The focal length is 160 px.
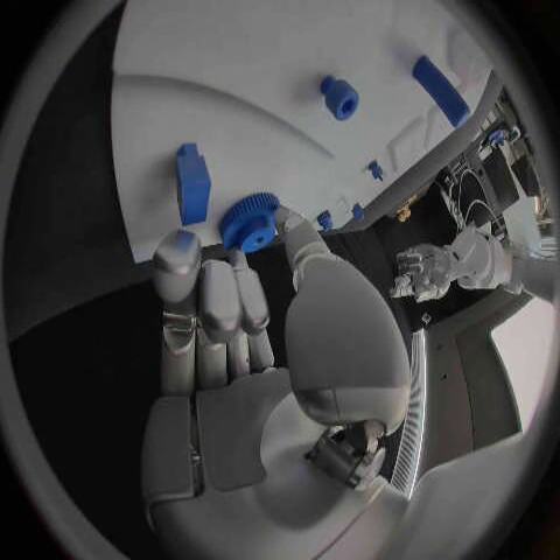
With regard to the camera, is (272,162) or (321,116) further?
(272,162)

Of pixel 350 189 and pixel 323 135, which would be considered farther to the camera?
pixel 350 189

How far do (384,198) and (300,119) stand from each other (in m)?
0.415

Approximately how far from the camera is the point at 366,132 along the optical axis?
9.5cm

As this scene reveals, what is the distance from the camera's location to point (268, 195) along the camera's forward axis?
4.78 inches

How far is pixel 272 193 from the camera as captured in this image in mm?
126

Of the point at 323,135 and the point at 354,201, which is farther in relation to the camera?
the point at 354,201

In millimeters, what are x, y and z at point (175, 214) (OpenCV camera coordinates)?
(-66, -35, 88)

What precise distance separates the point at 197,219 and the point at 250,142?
0.045 meters

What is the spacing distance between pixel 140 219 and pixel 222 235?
0.066 meters

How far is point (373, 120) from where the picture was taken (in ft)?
0.275

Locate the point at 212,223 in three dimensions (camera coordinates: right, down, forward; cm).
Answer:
(-5.1, -3.7, 12.0)

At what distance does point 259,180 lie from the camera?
0.343 feet

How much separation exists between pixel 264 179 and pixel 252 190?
0.039 ft

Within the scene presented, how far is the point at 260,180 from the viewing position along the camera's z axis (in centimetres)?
10.6

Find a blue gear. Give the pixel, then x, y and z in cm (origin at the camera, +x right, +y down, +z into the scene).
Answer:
(246, 221), at (-2.3, -3.7, 11.9)

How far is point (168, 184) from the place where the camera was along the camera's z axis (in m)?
0.068

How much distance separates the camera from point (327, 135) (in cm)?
8.0
